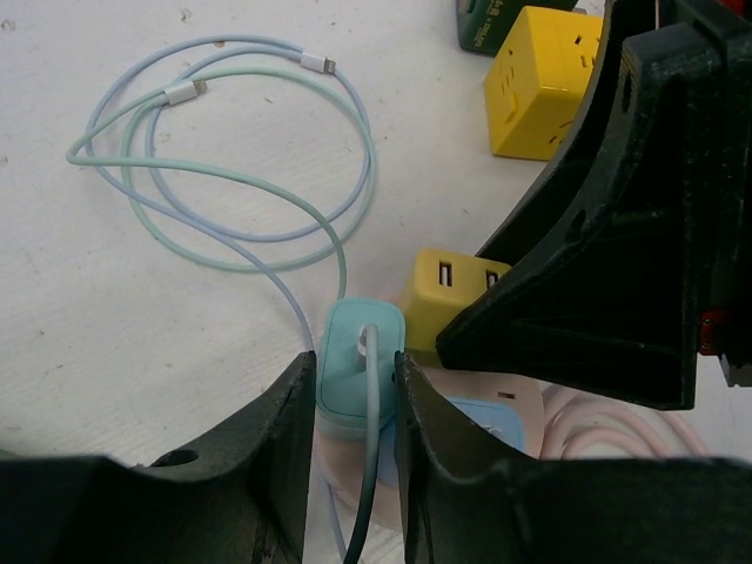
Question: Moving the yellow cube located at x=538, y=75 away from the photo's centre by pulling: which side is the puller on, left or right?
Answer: right

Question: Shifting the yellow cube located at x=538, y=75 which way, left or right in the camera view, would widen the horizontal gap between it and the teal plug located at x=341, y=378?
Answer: right

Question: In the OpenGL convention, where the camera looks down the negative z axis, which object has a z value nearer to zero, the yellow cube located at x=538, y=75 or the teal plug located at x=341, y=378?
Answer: the teal plug

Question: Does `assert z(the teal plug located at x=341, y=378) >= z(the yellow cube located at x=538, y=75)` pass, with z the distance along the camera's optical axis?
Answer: no

